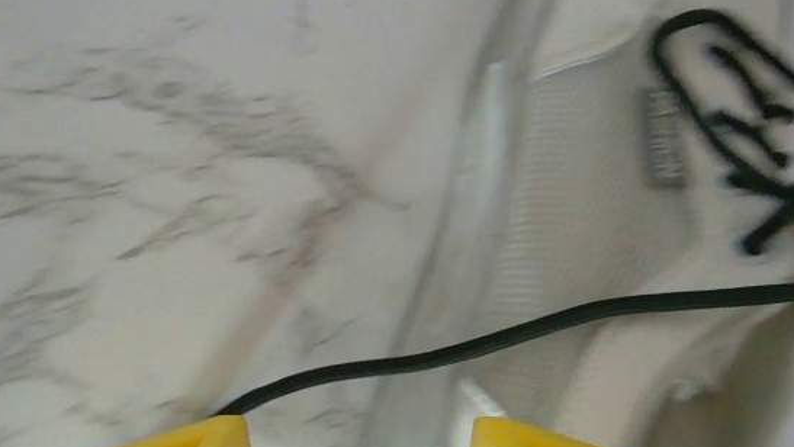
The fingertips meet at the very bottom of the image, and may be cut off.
Ignoring sideways offset, the white sneaker is ahead of the fingertips along the tool axis by 6.6 centimetres.
In its own frame, the gripper should go toward the white sneaker by 5.7 centimetres right and 1.9 centimetres up.
